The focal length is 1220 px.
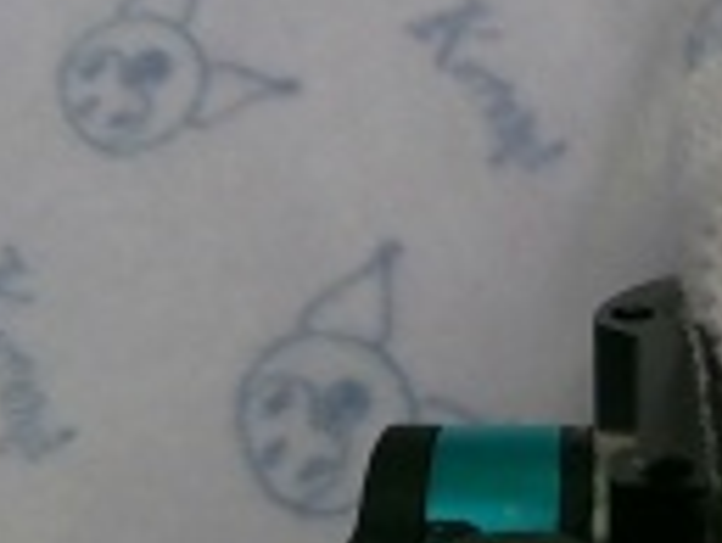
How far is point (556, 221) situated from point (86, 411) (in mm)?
55

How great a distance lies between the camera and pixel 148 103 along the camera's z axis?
0.502ft

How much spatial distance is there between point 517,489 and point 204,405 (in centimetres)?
5.8

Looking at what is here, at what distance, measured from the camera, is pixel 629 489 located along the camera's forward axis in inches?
2.90

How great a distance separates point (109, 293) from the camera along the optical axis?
143mm

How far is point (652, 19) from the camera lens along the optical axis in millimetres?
130

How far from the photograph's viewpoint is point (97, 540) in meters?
0.13

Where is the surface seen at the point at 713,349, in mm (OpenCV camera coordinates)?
(28, 6, 93)

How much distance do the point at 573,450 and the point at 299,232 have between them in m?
0.06

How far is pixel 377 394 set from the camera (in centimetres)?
11.6

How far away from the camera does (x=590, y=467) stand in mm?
82

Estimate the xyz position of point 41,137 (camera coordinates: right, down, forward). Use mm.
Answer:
(-36, -16, 156)

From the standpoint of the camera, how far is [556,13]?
13.9 centimetres

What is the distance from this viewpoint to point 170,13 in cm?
15.8

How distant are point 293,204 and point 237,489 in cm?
3.3

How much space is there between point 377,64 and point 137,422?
1.94 inches

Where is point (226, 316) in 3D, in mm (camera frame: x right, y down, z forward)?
(-14, 5, 137)
